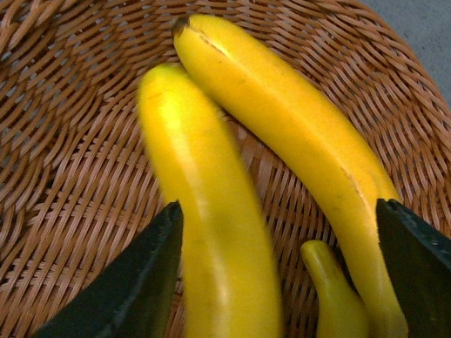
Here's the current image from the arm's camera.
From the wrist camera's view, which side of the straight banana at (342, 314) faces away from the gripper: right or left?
right

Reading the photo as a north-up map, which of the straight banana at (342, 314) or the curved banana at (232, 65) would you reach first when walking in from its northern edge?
the curved banana

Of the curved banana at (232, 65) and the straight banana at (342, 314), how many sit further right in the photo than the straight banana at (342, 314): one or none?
none

